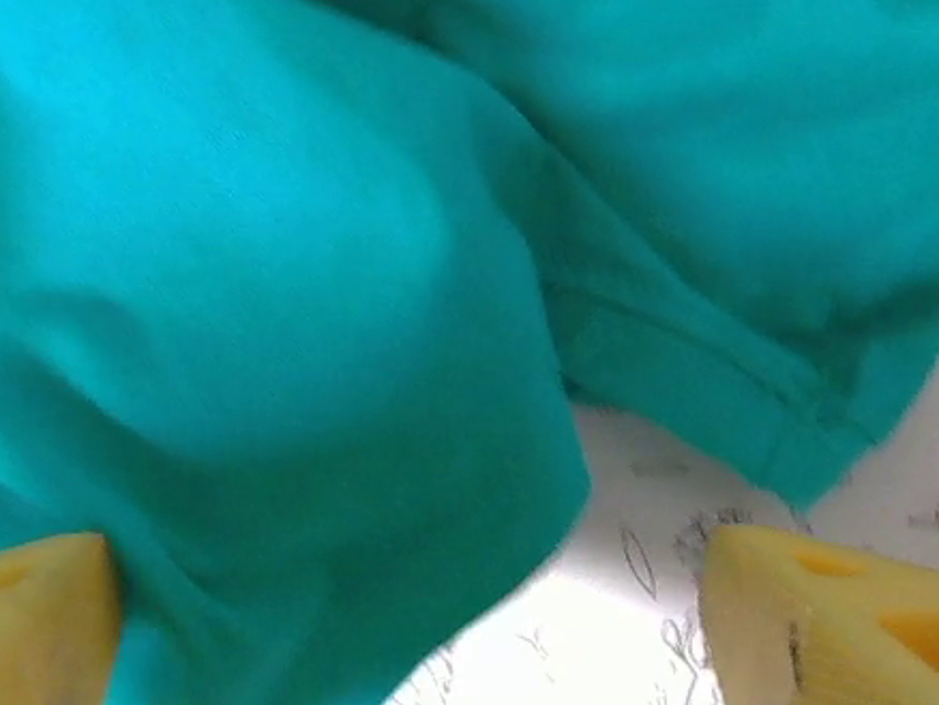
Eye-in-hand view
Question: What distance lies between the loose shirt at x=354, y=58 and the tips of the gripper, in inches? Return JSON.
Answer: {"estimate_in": 2.7}

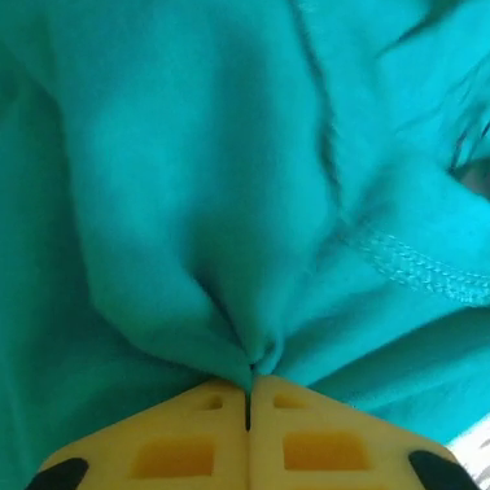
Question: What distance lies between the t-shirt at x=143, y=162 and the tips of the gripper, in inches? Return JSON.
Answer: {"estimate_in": 2.1}

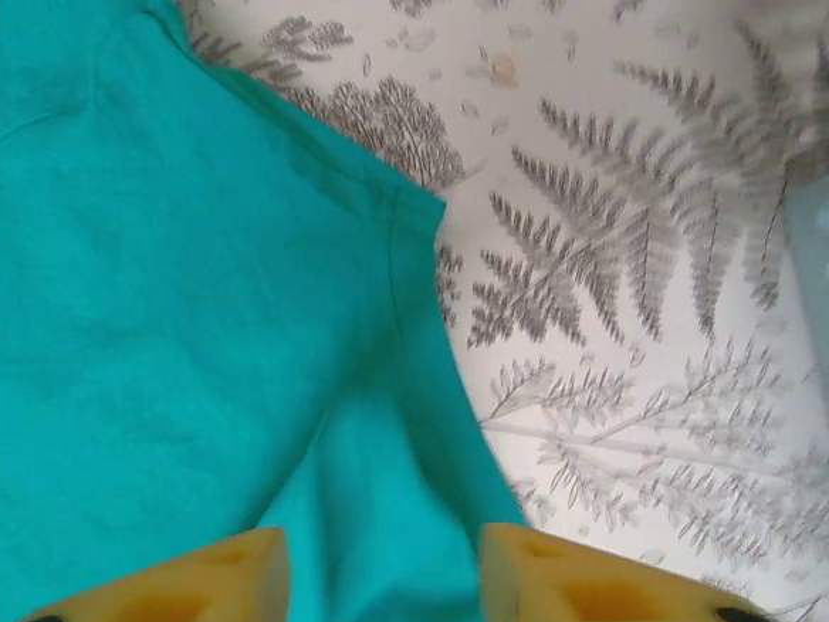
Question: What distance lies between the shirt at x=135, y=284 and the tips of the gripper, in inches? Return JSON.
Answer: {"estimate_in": 6.0}

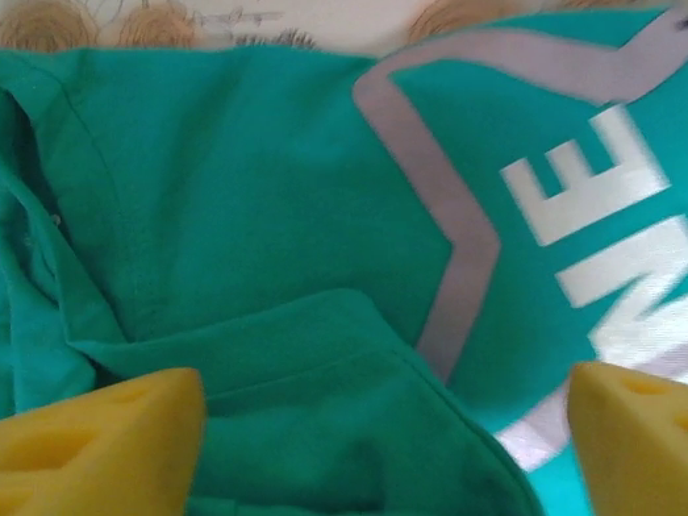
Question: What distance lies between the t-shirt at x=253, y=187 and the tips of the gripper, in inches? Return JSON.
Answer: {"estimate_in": 2.7}

